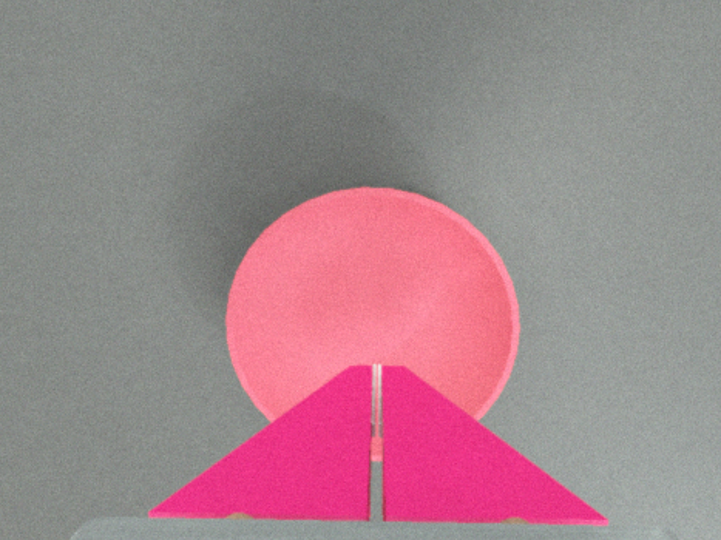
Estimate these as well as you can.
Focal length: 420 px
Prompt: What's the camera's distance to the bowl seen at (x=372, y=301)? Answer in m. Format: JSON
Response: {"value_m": 0.213}

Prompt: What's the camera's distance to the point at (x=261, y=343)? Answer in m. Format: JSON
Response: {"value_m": 0.210}

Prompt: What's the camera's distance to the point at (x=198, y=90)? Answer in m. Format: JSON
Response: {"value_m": 0.196}

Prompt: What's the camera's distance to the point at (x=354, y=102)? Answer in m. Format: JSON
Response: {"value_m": 0.193}

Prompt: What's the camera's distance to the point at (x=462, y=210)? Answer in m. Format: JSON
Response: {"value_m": 0.203}

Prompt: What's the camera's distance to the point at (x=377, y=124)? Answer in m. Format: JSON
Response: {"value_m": 0.195}

